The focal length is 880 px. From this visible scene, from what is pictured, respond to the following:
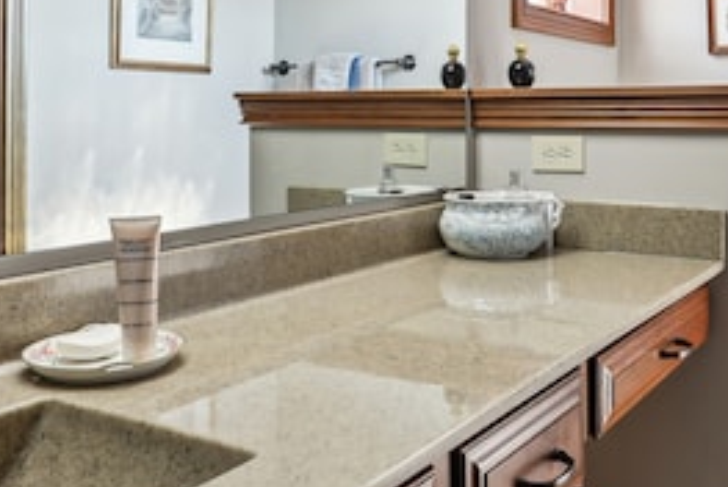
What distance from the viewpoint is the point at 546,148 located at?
194 cm

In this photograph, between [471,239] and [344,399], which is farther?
[471,239]

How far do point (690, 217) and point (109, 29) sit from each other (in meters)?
1.17

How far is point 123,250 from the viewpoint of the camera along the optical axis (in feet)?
3.53

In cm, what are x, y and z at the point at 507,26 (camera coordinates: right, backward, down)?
(38, -226, -57)

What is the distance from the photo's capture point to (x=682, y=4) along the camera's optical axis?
2849mm

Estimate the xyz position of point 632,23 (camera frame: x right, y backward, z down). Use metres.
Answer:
(0.94, -2.95, -0.77)

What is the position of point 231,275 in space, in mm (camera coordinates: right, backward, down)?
(-204, -1424, 45)

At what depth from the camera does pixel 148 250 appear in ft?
3.56

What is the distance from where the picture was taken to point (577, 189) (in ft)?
6.27

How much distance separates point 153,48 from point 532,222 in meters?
0.82

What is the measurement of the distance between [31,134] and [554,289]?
0.86 metres

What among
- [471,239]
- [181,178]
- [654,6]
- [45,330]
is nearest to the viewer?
[45,330]

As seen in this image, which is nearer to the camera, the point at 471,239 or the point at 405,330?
the point at 405,330

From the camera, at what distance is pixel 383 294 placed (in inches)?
58.8

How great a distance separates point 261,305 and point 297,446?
1.99 feet

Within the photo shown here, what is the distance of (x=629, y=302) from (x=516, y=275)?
29cm

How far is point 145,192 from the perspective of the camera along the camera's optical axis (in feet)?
4.37

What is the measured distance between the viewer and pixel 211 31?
143cm

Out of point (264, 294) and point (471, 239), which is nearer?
point (264, 294)

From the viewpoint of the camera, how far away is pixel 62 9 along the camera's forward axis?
118 cm

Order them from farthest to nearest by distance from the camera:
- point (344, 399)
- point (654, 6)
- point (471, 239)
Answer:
point (654, 6)
point (471, 239)
point (344, 399)

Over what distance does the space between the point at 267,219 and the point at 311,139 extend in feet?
0.69
